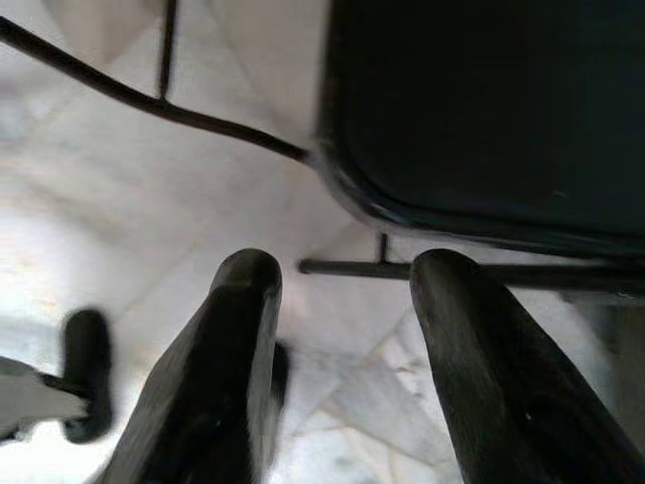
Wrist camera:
Question: Camera-to-point [25, 258] range? Round it. Tell me briefly.
Answer: The z-distance from the camera to point [25, 258] is 64 cm.

Question: What's the distance from my viewpoint to point [169, 297]? Round it. Tell me briefly.
Answer: The photo places point [169, 297] at a depth of 63 cm.

Question: What distance separates point [44, 211] from the camera? Round it. Answer in a sentence.
Answer: From where the picture was taken, point [44, 211] is about 64 cm away.

Question: Checking: how far is point [314, 410] from my camera right now? Round it. Answer in a sentence.
Answer: Seen from the camera, point [314, 410] lies at a depth of 63 cm.

